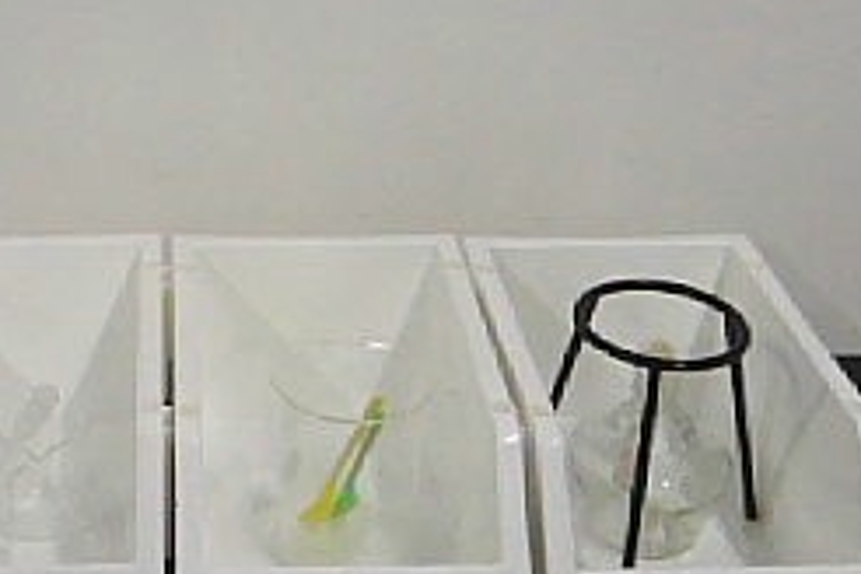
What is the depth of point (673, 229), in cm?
99.0
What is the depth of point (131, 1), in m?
0.934
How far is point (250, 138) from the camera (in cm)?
96.8
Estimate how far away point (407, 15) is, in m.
0.941
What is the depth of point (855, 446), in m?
0.776
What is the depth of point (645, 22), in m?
0.939
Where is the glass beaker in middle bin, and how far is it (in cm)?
(334, 418), 93.8 cm
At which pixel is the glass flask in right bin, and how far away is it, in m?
(680, 453), 0.848 m
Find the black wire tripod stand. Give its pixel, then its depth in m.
(586, 341), 0.925 m
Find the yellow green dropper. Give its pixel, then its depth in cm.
(337, 502), 85.6 cm
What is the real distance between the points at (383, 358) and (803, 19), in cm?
29.8
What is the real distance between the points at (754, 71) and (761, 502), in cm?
24.3
